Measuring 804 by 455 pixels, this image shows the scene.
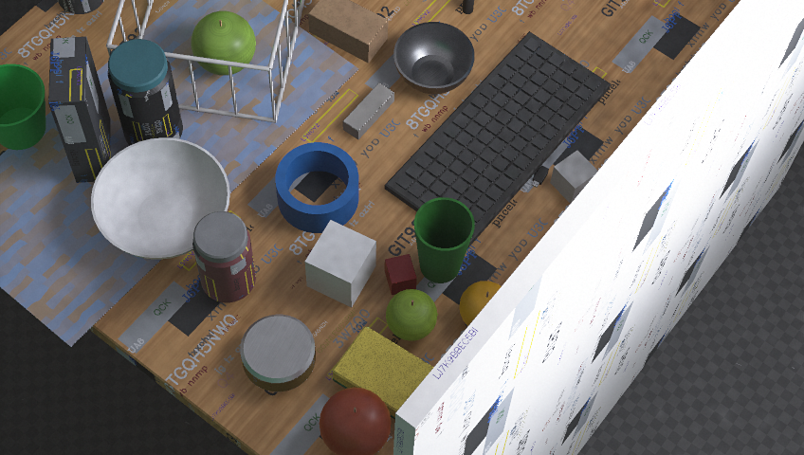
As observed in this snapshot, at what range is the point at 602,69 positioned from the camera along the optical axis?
183.6 cm

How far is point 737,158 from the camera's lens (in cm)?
181.9

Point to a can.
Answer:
[278, 353]

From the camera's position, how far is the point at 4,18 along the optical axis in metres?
2.75

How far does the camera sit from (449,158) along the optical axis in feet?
5.73

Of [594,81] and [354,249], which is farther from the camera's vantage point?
[594,81]

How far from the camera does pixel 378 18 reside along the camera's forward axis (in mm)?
1815

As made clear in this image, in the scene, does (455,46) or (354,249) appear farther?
(455,46)

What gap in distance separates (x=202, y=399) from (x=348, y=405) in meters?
0.18

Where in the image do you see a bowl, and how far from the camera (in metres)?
(433, 57), 1.834 metres

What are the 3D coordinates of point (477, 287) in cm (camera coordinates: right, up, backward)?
(8.7, -6.9, -162.5)

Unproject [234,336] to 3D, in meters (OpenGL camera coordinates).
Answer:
(-0.195, -0.128, -1.644)

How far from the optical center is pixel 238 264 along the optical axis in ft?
5.21

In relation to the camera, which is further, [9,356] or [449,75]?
[9,356]

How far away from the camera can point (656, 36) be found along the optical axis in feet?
6.12

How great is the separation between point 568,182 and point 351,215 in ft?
0.87

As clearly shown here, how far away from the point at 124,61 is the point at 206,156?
15.4cm

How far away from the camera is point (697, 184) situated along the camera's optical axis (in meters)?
1.64

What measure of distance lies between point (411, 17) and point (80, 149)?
479 millimetres
